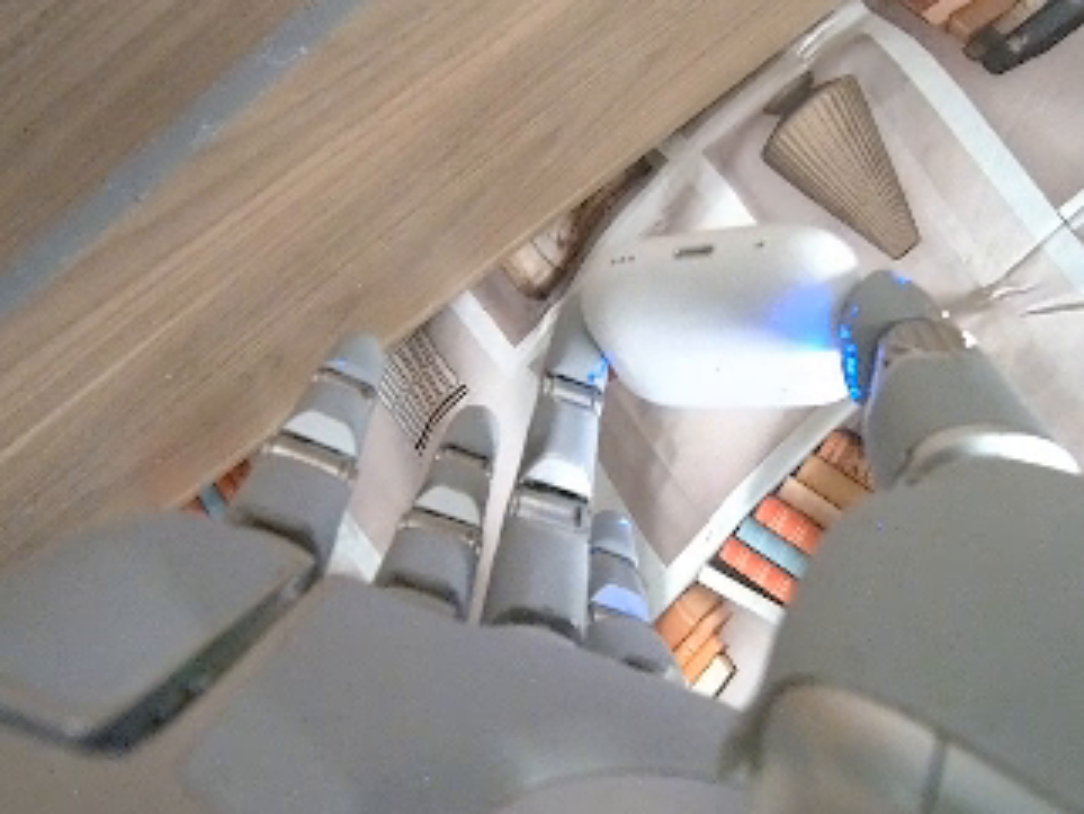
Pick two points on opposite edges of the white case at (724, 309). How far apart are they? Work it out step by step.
True span ≈ 3.5 cm
Endpoints: (724, 227), (724, 410)
Span in pixels = 410 − 227 = 183 px
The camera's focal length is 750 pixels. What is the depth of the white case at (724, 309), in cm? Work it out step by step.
Distance from the camera = focal length × true span ÷ span in pixels = 750 × 3.5 ÷ 183 = 14.3 cm
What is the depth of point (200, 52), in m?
0.301
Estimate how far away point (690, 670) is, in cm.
51.8
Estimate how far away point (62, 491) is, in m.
0.498
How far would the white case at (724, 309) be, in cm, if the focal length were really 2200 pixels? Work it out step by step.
Distance from the camera = focal length × true span ÷ span in pixels = 2200 × 3.5 ÷ 183 = 42.1 cm
